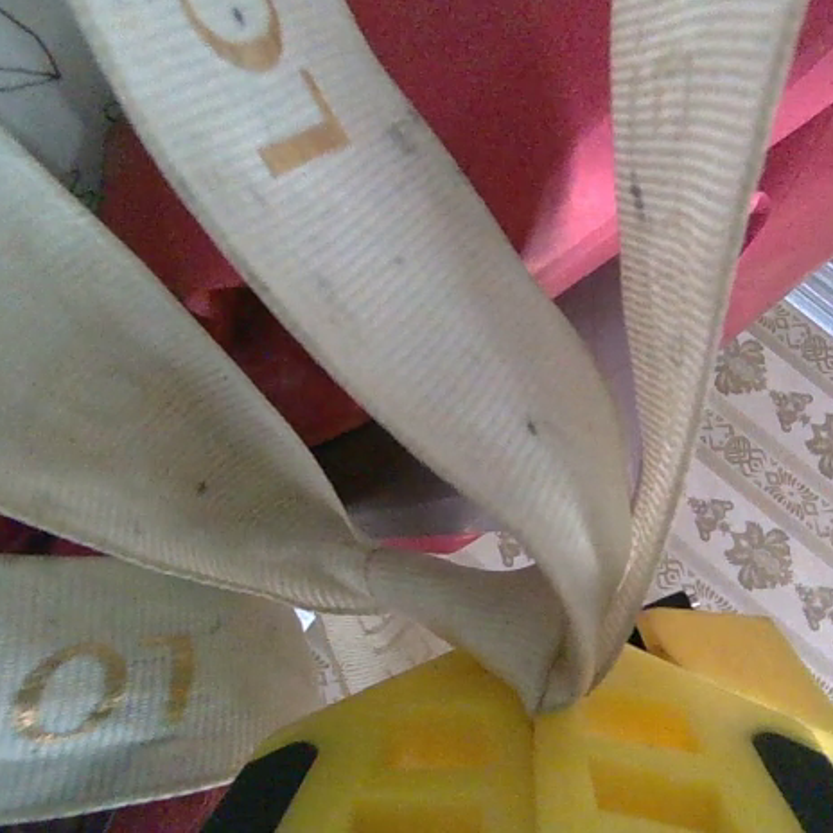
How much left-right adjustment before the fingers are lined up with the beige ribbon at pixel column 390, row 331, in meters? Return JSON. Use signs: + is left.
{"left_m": 0.013}
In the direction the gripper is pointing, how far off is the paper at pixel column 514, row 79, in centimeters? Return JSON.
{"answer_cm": 1.0}
